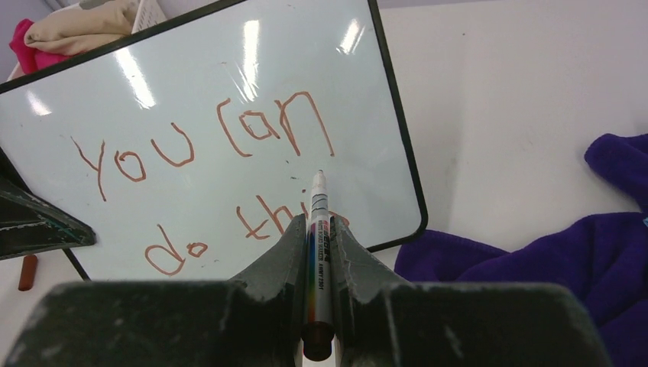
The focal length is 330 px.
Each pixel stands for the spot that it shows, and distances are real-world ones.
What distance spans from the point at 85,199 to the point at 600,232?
398mm

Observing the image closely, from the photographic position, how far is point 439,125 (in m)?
0.367

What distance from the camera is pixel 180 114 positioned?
237 millimetres

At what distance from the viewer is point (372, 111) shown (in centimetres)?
23.4

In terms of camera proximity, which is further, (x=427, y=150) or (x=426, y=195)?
(x=427, y=150)

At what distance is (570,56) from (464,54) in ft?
0.373

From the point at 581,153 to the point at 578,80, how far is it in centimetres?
10.3

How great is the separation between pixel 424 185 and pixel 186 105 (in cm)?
22.7

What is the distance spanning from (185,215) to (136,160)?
5.5 cm

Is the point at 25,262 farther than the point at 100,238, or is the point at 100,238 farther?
the point at 25,262

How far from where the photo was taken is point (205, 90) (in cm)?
23.0

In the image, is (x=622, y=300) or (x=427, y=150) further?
(x=427, y=150)

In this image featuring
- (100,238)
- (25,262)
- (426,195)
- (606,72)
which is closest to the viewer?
(100,238)

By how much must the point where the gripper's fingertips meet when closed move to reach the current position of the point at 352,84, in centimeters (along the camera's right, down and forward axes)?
(2.2, -8.5, 7.8)

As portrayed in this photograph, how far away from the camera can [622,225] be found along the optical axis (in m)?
0.244

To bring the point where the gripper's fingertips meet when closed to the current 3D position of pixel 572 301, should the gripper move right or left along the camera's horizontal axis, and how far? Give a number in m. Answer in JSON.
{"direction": "right", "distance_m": 0.027}

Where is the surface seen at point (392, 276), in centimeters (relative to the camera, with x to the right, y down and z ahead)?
(1.7, 2.3, 8.2)

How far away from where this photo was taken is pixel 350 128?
0.781 feet

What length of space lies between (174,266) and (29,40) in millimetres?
485

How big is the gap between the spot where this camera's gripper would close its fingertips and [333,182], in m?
0.106

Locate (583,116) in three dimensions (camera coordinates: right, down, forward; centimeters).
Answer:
(26.1, -6.8, 32.8)

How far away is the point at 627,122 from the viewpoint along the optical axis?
313mm

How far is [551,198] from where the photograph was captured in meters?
0.289

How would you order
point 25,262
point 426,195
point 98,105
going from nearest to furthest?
point 98,105 → point 426,195 → point 25,262

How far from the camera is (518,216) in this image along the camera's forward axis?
28.8 centimetres

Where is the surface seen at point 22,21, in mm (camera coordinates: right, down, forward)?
(-497, -269, 545)

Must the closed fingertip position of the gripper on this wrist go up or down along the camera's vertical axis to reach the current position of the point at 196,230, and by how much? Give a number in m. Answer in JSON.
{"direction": "down", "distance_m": 0.021}
